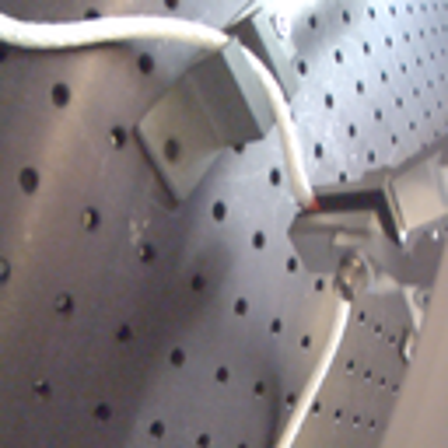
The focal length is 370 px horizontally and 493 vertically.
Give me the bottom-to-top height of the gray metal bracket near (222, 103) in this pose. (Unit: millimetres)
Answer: It stands 28 mm high.
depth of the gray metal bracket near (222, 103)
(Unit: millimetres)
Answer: Estimated at 134 mm.
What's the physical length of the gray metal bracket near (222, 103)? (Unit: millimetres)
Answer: 42 mm or so.
